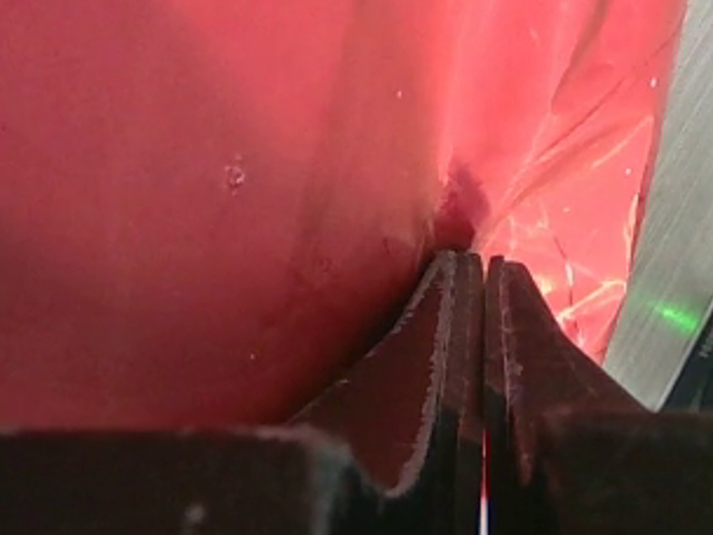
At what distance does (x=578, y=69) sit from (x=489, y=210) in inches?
1.21

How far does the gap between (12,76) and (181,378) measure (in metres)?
0.045

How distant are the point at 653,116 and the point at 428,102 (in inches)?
2.67

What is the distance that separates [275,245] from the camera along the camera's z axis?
4.50 inches

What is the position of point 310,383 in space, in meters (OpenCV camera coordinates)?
(-0.006, 0.016, 0.132)

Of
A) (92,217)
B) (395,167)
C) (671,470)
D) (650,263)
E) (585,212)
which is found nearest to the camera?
(671,470)

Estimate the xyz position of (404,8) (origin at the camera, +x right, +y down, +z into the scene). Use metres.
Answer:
(0.006, -0.033, 0.114)

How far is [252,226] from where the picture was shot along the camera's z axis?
109 mm

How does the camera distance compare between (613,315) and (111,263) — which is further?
(613,315)

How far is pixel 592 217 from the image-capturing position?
17.3 cm

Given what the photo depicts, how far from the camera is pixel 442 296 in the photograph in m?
0.119

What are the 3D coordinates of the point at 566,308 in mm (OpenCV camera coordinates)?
(42, 8, 180)

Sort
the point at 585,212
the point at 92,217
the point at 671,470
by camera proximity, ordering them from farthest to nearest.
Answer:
the point at 585,212, the point at 92,217, the point at 671,470

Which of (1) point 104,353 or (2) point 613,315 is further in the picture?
(2) point 613,315

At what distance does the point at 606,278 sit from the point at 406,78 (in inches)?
3.19

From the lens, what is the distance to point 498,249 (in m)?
0.157

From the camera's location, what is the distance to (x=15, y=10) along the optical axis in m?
0.075

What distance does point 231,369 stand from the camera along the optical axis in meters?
0.118

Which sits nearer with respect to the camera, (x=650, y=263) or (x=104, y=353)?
(x=104, y=353)

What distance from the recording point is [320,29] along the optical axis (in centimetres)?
10.4

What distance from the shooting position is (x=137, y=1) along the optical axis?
0.083 metres

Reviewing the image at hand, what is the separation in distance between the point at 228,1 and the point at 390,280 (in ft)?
0.185

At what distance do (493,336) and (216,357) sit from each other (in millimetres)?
33
